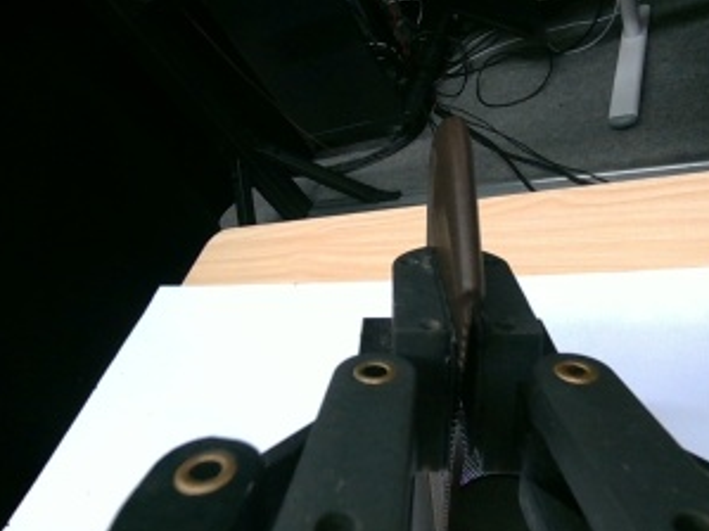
### Tell me if the spot at pixel column 179, row 72 is beyond 2 m from the camera.
[1] Yes
[2] No
2

### Depth of the spot at pixel column 582, row 81 from the viewer?
[1] 1.42 m
[2] 0.85 m
[3] 2.39 m
1

### Work out how much farther the spot at pixel column 506, row 32 lies from the camera than the spot at pixel column 539, row 515 does.
[1] 0.74 m
[2] 1.61 m
2

### How far away does the spot at pixel column 335, row 432 sit from the point where this was shot?
[1] 0.06 m
[2] 0.22 m
[3] 0.12 m
[4] 0.40 m
1

